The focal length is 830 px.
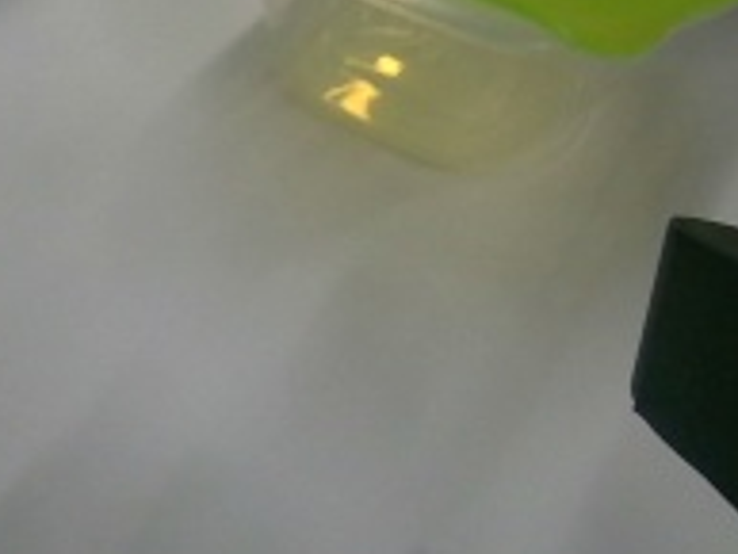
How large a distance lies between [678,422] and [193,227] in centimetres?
9.6

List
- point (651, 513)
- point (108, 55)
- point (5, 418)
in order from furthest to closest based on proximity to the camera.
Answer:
1. point (108, 55)
2. point (651, 513)
3. point (5, 418)

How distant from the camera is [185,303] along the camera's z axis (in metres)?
0.151

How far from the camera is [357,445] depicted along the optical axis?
145 mm

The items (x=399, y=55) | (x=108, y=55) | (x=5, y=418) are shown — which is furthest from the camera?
(x=399, y=55)

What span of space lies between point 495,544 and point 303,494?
3.2 cm

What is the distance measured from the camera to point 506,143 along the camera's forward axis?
0.193 meters

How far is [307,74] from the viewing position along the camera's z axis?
19.1 centimetres

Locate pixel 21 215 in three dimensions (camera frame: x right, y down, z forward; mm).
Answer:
(-67, -12, 153)

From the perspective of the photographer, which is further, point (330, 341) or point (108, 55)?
point (108, 55)

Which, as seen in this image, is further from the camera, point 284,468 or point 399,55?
point 399,55

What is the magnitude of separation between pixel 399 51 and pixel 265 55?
3.2 centimetres

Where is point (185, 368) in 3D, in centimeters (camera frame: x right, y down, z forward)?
(-3.3, 1.6, 14.4)

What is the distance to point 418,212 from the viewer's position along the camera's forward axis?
176 millimetres

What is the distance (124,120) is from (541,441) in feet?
0.340

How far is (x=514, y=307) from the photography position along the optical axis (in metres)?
0.169

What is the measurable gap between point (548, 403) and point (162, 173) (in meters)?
0.086

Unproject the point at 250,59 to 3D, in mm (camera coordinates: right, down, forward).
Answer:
(-27, -50, 189)

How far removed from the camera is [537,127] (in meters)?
0.198

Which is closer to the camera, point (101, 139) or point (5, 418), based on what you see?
point (5, 418)

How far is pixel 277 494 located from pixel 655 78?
0.469 feet

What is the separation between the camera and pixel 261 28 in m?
0.195

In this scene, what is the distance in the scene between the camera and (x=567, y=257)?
0.179 meters
